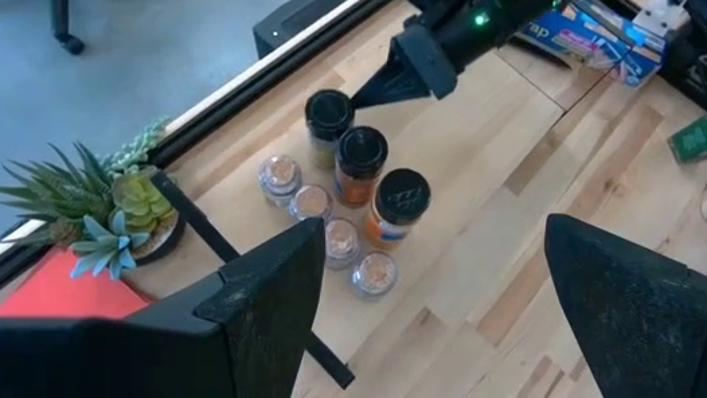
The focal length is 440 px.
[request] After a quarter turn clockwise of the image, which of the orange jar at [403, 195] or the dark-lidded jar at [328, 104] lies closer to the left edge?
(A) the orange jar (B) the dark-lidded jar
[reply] (A) the orange jar
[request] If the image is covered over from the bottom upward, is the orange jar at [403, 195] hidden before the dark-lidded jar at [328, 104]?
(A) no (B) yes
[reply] (B) yes
